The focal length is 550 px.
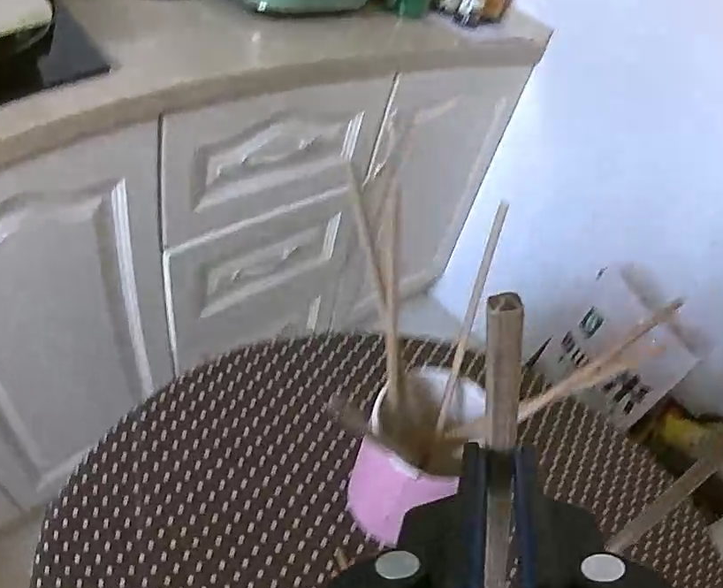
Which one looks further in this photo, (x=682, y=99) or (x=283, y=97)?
(x=682, y=99)

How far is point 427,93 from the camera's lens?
916 mm

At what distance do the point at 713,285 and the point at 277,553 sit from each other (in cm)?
97.0

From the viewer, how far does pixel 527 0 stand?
1.02m

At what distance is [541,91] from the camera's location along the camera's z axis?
107.8 centimetres

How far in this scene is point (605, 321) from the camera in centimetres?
97.0

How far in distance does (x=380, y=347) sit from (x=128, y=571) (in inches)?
11.26

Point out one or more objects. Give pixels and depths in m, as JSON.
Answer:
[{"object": "pink cup", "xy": [393, 492], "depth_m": 0.299}, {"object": "round brown dotted table", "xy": [215, 453], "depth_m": 0.383}]

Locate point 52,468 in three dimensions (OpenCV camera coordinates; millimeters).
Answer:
(-584, 292, 845)

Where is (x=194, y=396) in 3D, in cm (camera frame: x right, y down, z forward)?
(-13.5, 7.7, 41.3)

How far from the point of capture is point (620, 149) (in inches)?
38.83

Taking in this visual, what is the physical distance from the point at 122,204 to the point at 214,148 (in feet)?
0.47

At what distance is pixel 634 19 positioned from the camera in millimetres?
860

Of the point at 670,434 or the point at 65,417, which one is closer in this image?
the point at 65,417

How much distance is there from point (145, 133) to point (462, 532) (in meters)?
0.64

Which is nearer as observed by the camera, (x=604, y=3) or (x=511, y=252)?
(x=604, y=3)

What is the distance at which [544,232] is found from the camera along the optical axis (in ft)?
3.94

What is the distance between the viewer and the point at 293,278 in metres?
1.04
